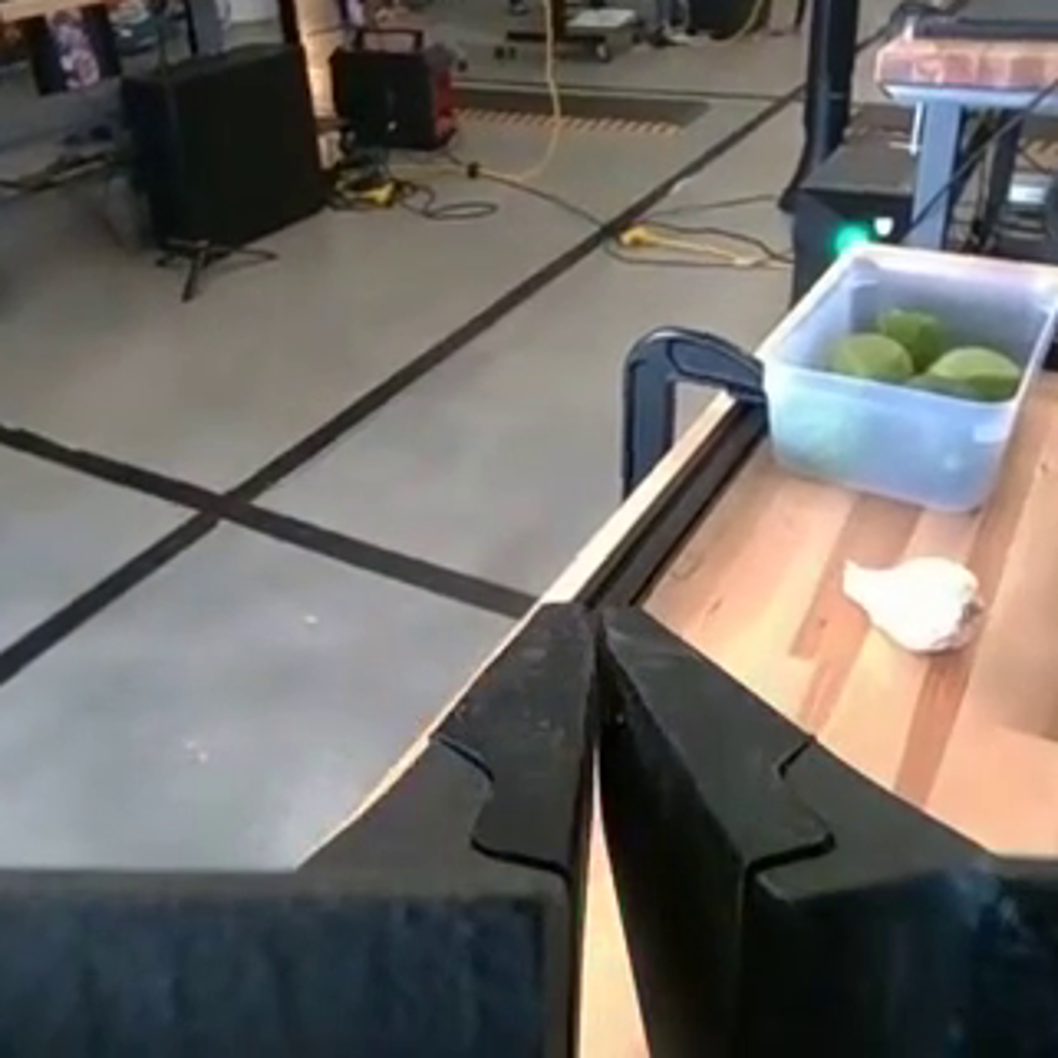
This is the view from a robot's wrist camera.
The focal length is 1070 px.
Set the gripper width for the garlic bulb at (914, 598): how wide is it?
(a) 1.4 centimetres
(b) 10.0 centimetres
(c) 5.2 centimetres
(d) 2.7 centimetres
c
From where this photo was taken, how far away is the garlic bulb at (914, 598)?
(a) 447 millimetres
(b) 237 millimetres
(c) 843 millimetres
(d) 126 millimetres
a
